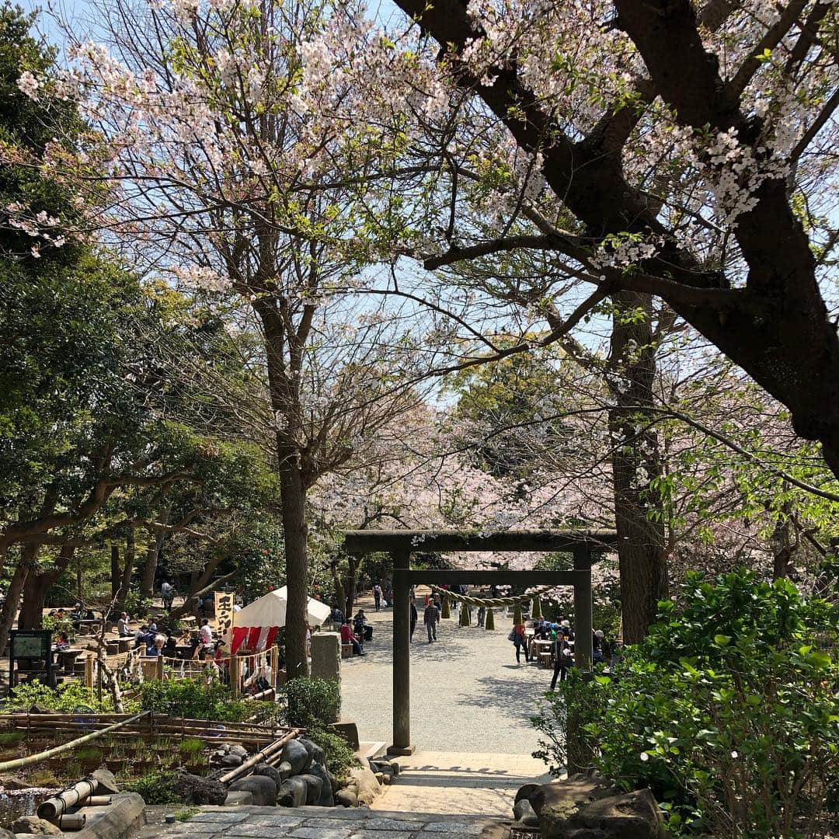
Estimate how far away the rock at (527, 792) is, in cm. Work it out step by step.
Edges: (514, 802), (540, 785)
Actual size ≈ 22.6 cm
Size in the image = √((540 − 514)² + (802 − 785)²) = 31 px
Focal length ≈ 740 px
Distance = focal length × actual size / size in the image = 740 × 22.6 / 31 = 539.5 cm
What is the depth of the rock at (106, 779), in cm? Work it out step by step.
Edges: (100, 767), (108, 794)
Actual size ≈ 19.4 cm
Size in the image = √((108 − 100)² + (794 − 767)²) = 28 px
Distance = focal length × actual size / size in the image = 740 × 19.4 / 28 = 512.7 cm
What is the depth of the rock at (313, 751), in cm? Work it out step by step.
Edges: (305, 737), (324, 764)
Actual size ≈ 33.9 cm
Size in the image = √((324 − 305)² + (764 − 737)²) = 33 px
Distance = focal length × actual size / size in the image = 740 × 33.9 / 33 = 760.2 cm
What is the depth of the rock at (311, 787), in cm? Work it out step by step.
Edges: (310, 774), (310, 805)
Actual size ≈ 28.6 cm
Size in the image = 805 − 774 = 31 px
Distance = focal length × actual size / size in the image = 740 × 28.6 / 31 = 682.7 cm
